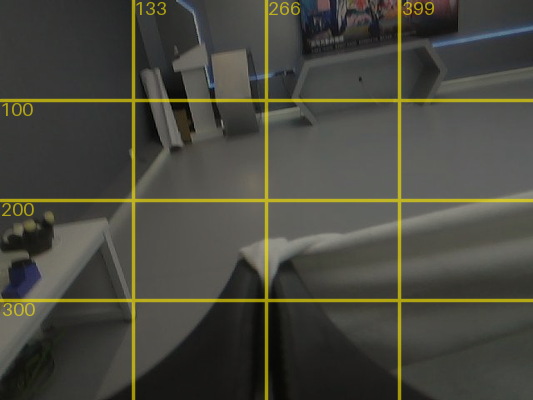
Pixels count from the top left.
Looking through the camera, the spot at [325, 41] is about 123.2 inches away.
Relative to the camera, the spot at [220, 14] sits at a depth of 124.2 inches.
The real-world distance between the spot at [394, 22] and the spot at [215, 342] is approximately 132.7 inches.
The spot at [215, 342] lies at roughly 3.0 inches from the camera.
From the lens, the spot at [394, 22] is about 120.9 inches away.
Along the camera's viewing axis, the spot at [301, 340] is 3.0 inches out.
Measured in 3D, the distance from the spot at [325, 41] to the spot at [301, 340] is 128.8 inches.
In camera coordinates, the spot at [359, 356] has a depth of 2.8 inches.
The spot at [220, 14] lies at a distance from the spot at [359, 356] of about 132.3 inches.
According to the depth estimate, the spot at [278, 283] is 3.9 inches from the camera.
